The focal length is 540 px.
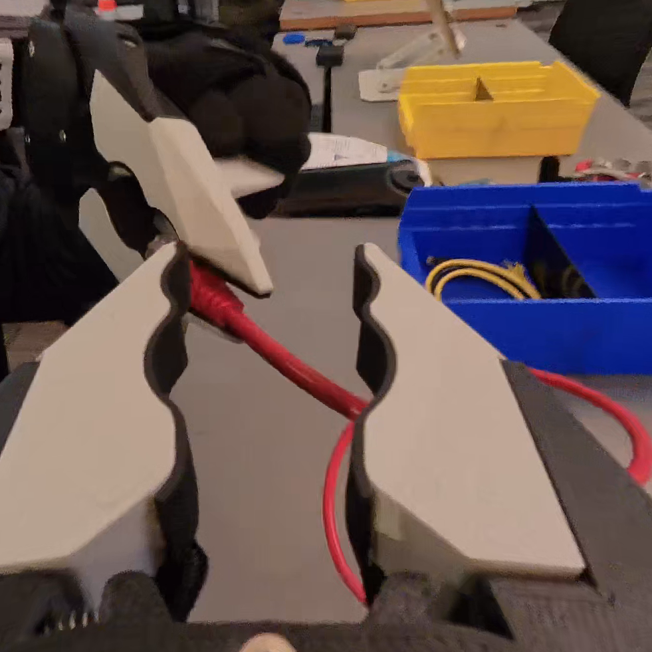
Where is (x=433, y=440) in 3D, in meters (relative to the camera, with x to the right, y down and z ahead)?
(0.015, 0.016, 0.080)

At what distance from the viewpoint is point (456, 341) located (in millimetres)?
100

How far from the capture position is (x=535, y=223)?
629 mm

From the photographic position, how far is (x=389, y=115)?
108.6 cm

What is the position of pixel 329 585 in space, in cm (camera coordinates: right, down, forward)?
(0.0, 18.1, 38.9)

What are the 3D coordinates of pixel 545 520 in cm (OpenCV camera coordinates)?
(2.7, 2.4, 7.2)

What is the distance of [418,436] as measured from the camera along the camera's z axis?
0.266 feet

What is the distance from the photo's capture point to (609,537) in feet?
0.231

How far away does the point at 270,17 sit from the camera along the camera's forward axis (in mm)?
2081

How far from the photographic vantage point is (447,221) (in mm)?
650

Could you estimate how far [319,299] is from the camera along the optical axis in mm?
626

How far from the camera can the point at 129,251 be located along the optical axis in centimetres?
19.1
